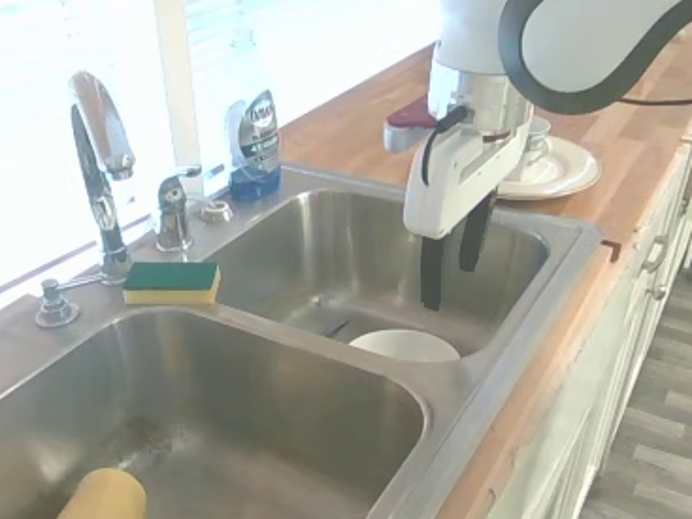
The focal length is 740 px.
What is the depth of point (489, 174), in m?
0.68
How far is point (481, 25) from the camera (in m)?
0.57
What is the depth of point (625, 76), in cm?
47.2
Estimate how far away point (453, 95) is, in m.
0.61
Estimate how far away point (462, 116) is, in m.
0.61
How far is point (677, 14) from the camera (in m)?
0.45
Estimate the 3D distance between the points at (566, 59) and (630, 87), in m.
0.05
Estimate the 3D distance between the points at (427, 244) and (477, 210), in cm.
10.0
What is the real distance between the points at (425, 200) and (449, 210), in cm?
2.7
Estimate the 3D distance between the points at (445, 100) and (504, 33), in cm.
11.2
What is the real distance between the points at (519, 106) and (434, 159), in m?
0.09
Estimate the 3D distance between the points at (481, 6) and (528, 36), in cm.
10.0
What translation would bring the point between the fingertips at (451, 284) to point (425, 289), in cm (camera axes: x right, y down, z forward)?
-3.3, 0.7, -4.1
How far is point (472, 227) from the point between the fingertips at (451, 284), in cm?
6.1
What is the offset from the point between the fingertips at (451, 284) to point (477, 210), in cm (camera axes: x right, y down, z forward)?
2.4, -7.3, -1.0
